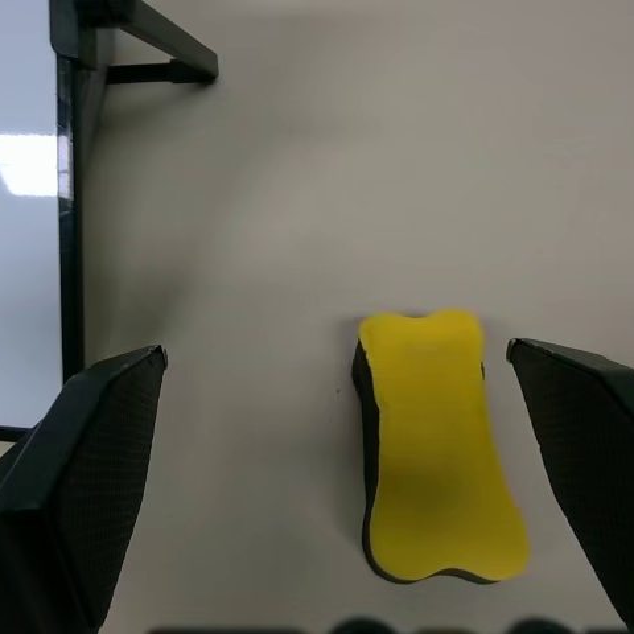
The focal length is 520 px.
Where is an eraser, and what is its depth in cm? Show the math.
Position in the image: (435, 443)
Edge pixels: (431, 314), (447, 575)
Size in the image = sqrt((447 - 431)^2 + (575 - 314)^2) = 261 px
Real size ≈ 7.1 cm
Depth = focal length * real size / size in the image = 520 * 7.1 / 261 = 14.1 cm
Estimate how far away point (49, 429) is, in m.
0.07
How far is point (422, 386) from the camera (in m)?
0.15
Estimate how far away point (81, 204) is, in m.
0.14
